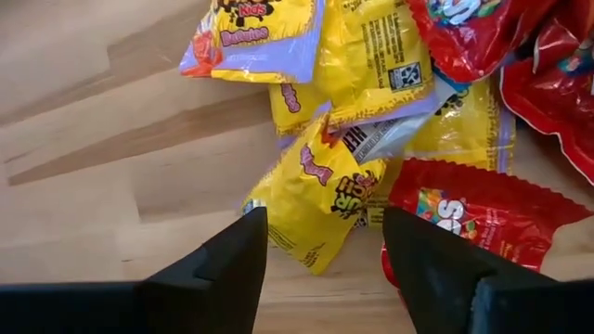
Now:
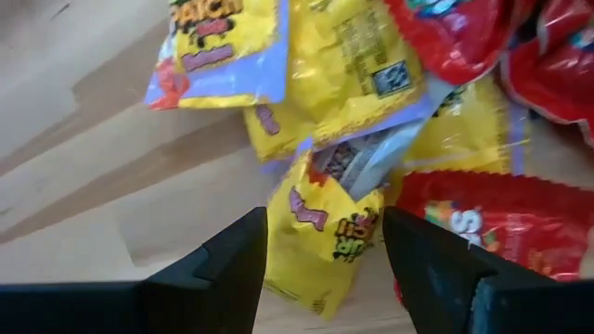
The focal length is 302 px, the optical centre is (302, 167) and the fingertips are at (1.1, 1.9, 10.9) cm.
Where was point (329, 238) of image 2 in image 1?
[330, 192]
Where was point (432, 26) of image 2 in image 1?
[447, 34]
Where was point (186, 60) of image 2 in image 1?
[223, 36]
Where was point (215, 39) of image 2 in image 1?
[254, 21]
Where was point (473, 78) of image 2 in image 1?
[475, 82]
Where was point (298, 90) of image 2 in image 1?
[322, 76]
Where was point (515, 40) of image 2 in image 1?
[512, 57]
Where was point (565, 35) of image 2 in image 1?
[555, 60]
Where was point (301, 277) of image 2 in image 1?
[299, 226]
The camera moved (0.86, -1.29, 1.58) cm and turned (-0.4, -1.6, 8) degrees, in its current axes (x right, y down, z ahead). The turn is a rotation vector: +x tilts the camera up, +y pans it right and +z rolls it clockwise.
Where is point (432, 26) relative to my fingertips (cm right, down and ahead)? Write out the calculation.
In image 1: (447, 34)
Lens distortion: small
Without the rotation = (447, 34) rotated by (0.4, 1.6, -8) degrees = (437, 10)
Disparity in y = 10 - 26 = -16 px
Pixels from centre = 10 - 167 = -157 px
Depth = (focal length × move down - pixels from centre × move ahead) / disparity = (302 × (-1.29) - (-157) × 1.58) / (-16) = (-389.58 - (-248.06)) / (-16) = -141.52 / (-16) = 8.8 cm
Right of the camera = (x - centre x) × depth / focal length = (432 - 302) × 8.8 / 302 = 3.8 cm
Down from the camera = (y - centre y) × depth / focal length = (26 - 167) × 8.8 / 302 = -4.1 cm
From the fingertips = (right, down, depth) - fingertips = (3.8, -4.1, 8.8) - (1.1, 1.9, 10.9) = (2.7, -6.0, -2.1) cm
Is that point where the fingertips would close? no
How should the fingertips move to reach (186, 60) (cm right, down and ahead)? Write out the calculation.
In image 1: (223, 36)
Lens distortion: small
Without the rotation = (223, 36) rotated by (0.4, 1.6, -8) degrees = (214, 46)
Disparity in x = 214 - 186 = 28 px
Pixels from centre = 214 - 302 = -88 px
Depth = (focal length × move right - pixels from centre × move ahead) / disparity = (302 × 0.86 - (-88) × 1.58) / 28 = (259.72 - (-139.04)) / 28 = 398.76 / 28 = 14.2 cm
Right of the camera = (x - centre x) × depth / focal length = (186 - 302) × 14.2 / 302 = -5.5 cm
Down from the camera = (y - centre y) × depth / focal length = (60 - 167) × 14.2 / 302 = -5.0 cm
From the fingertips = (right, down, depth) - fingertips = (-5.5, -5.0, 14.2) - (1.1, 1.9, 10.9) = (-6.6, -6.9, 3.3) cm
Is that point where the fingertips would close? no
